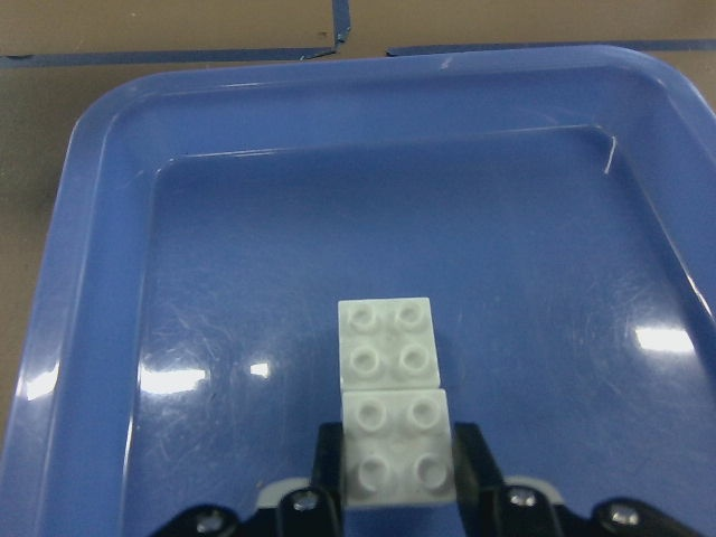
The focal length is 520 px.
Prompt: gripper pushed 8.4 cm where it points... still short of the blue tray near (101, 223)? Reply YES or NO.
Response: NO.

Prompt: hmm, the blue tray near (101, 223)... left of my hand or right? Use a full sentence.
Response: The side of the gripper that the blue tray near (101, 223) is on is the left.

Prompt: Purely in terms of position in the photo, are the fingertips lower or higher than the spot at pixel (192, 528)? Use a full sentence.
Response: The fingertips are higher in the photo.

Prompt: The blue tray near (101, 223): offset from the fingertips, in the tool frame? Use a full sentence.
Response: The fingertips will meet the blue tray near (101, 223) after a gripper-frame move of 10.9 cm left, 7.0 cm up and 4.2 cm forward.

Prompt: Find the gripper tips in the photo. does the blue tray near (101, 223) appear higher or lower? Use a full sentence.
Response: In the photo, the blue tray near (101, 223) appears higher than the gripper tips.

